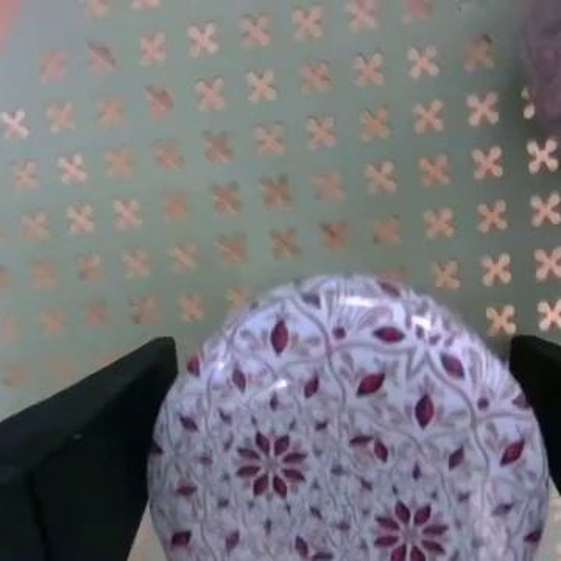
Euclidean distance to the squat lilac-grey holder at <351, 429> from fingertips:
3.8 cm.
